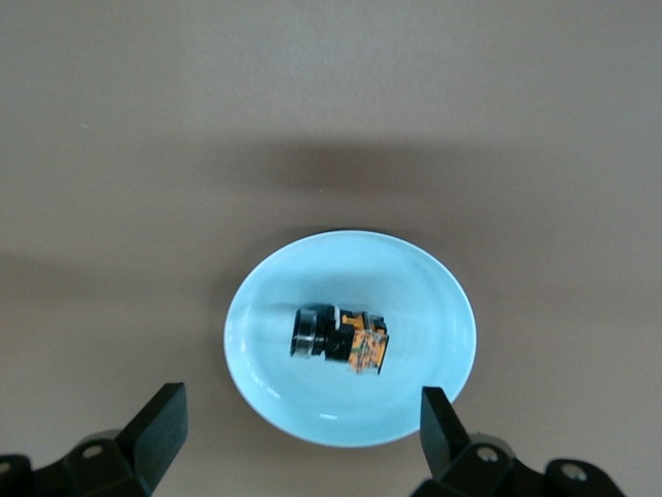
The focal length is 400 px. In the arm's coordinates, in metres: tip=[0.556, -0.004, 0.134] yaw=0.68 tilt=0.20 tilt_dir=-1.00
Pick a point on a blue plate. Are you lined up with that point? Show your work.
Blue plate: at (316, 399)
Where the gripper would land: (320, 272)
Offset right in the image: about -0.006 m
Offset up in the image: about -0.114 m
Image right, in the arm's axes = (cos(yaw), sin(yaw)) = (cos(0.68), sin(0.68)) = (0.778, 0.629)
Image up, in the arm's axes = (-sin(yaw), cos(yaw)) = (-0.629, 0.778)
Move = offset right * image right + offset up * image up = -0.006 * (0.778, 0.629) + (-0.114) * (-0.629, 0.778) = (0.067, -0.092) m
Target = tip + move = (0.556, -0.004) + (0.067, -0.092) = (0.623, -0.096) m
Length of the move = sqrt(0.067^2 + (-0.092)^2) = 0.114 m
Lined up (within 0.02 m)? 0.114 >= 0.02, so no
